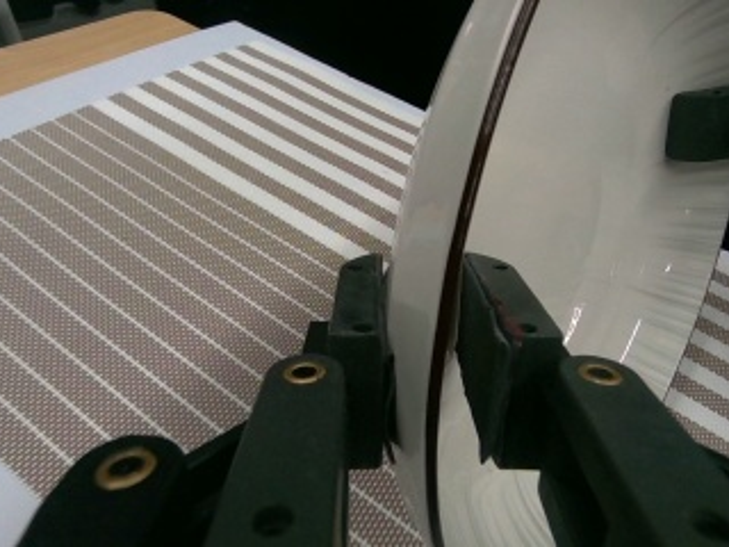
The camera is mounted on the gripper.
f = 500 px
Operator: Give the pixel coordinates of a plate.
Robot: (x=595, y=206)
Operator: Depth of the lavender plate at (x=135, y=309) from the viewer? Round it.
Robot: not in view
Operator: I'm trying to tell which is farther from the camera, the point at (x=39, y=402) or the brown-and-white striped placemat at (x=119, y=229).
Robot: the brown-and-white striped placemat at (x=119, y=229)
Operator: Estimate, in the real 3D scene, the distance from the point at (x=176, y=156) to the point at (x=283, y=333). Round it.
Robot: around 0.14m
